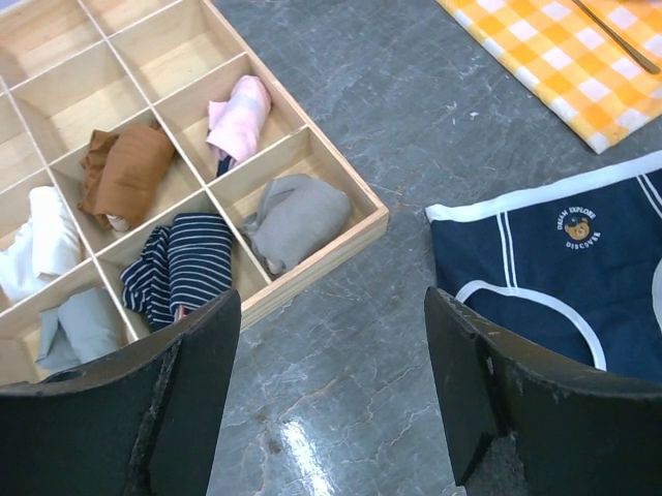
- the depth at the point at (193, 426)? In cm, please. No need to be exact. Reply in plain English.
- The point at (193, 426) sits about 10 centimetres away.
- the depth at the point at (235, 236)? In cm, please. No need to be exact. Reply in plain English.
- The point at (235, 236) sits about 37 centimetres away.
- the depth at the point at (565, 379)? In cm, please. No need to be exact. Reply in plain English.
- The point at (565, 379) sits about 7 centimetres away.
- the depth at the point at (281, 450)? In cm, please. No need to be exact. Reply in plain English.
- The point at (281, 450) sits about 32 centimetres away.
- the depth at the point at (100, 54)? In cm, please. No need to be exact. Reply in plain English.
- The point at (100, 54) sits about 42 centimetres away.
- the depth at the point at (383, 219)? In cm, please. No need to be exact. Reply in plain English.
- The point at (383, 219) sits about 34 centimetres away.
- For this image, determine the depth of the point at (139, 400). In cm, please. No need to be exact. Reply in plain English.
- Looks like 7 centimetres.
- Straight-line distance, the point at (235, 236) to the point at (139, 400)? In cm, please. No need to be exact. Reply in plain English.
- Roughly 31 centimetres in a straight line.
